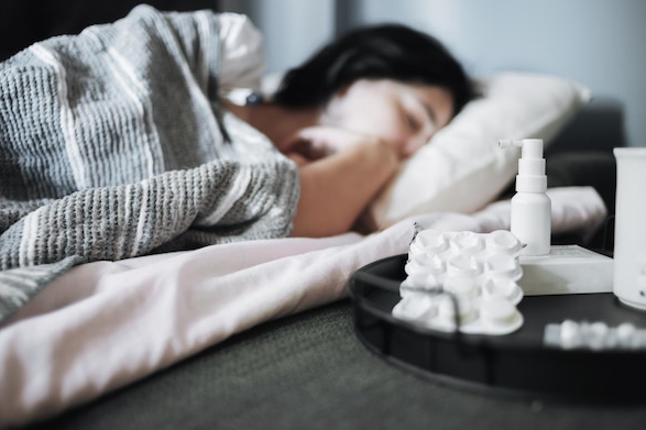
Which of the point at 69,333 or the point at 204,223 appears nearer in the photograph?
the point at 69,333

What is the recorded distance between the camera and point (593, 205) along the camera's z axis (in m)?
0.82

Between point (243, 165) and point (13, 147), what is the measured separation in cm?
23

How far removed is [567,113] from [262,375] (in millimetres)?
791

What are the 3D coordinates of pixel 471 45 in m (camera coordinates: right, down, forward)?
(0.32, -0.37, 1.25)

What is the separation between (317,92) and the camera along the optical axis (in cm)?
106

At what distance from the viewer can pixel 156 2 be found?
107cm

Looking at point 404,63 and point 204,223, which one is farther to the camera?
point 404,63

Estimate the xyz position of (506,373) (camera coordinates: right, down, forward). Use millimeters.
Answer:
(116, 100, 361)

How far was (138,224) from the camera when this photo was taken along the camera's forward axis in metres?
0.53

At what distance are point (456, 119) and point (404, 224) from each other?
38cm

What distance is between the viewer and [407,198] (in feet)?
2.64

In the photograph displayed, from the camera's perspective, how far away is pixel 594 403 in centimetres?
35

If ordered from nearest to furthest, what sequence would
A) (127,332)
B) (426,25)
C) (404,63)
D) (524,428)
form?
(524,428) → (127,332) → (404,63) → (426,25)

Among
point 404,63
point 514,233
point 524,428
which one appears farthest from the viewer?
point 404,63

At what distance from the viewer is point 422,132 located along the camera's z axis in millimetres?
966

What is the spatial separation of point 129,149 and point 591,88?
0.89 metres

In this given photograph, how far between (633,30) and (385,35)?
443mm

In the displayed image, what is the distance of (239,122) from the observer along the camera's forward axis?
0.77 m

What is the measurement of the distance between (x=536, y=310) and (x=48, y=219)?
1.37 feet

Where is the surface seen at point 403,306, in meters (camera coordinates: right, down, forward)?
(0.06, 0.07, 0.44)

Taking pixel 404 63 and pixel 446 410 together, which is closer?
pixel 446 410

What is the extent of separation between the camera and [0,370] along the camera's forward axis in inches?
13.6
